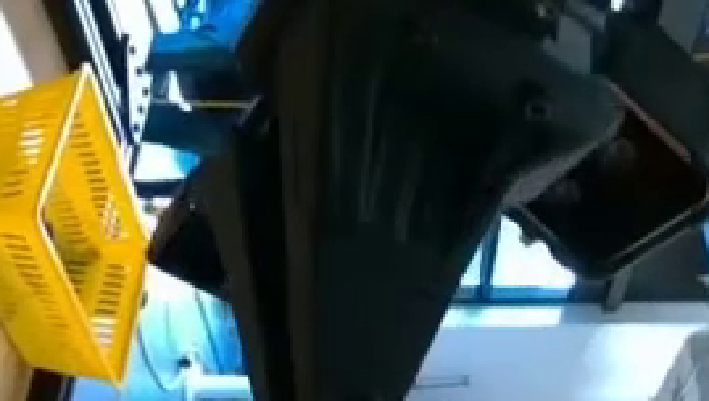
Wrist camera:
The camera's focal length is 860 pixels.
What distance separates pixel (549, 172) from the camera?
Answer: 0.165m.
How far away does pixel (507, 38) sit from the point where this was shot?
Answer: 0.150m.
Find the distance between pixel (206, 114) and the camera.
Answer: 2.990m.
